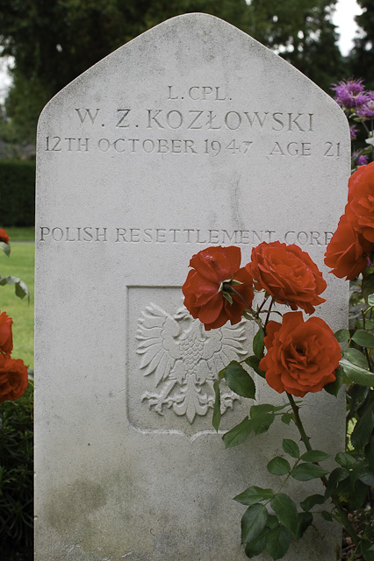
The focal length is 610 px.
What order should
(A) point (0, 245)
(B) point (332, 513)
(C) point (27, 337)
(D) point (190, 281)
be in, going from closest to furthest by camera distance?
(D) point (190, 281)
(B) point (332, 513)
(A) point (0, 245)
(C) point (27, 337)

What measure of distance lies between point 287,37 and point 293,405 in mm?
23812

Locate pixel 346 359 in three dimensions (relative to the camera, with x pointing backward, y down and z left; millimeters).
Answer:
(-1919, 248, -498)

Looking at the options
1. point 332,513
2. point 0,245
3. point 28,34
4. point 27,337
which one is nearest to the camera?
point 332,513

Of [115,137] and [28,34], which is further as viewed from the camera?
[28,34]

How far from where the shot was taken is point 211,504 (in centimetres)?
248

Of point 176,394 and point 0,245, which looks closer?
point 176,394

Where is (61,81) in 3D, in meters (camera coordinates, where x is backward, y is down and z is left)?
(-18.48, -6.04, 3.81)

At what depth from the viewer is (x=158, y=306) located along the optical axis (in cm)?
248

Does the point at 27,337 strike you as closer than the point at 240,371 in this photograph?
No

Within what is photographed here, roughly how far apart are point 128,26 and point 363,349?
16066 millimetres

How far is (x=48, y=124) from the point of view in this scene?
95.1 inches

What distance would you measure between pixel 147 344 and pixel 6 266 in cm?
887

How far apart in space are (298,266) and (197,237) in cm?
72

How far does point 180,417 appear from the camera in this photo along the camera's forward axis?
8.20 ft

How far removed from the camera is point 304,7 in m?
21.1

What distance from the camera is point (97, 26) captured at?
1711 centimetres

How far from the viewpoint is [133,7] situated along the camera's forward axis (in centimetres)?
1662

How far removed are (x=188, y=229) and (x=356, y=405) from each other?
92cm

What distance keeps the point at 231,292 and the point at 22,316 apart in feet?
18.6

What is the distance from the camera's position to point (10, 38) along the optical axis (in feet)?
59.3

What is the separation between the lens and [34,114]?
68.8 ft

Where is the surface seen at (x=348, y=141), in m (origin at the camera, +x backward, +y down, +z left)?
(-2.37, -0.54, -0.63)
